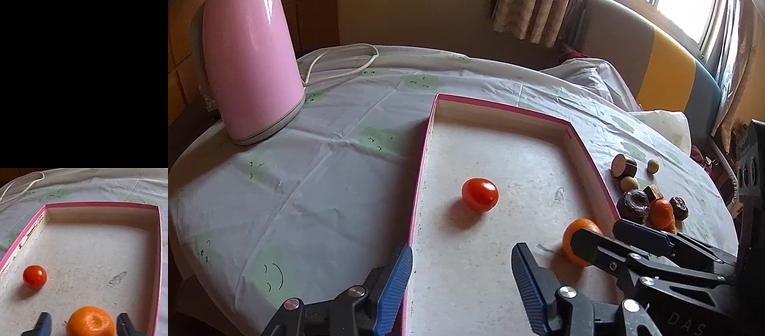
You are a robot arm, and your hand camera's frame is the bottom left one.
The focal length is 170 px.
**How much jaw opening does the tomato at x=34, y=277 require?
1) 30mm
2) 48mm**
1

**what is distance of the pink-rimmed tray at x=158, y=272 to the camera
1) 82mm
2) 304mm
3) 158mm
4) 585mm**
3

**Which is farther out, the tomato at x=34, y=277 or the orange at x=90, y=329?
1) the orange
2) the tomato**
2

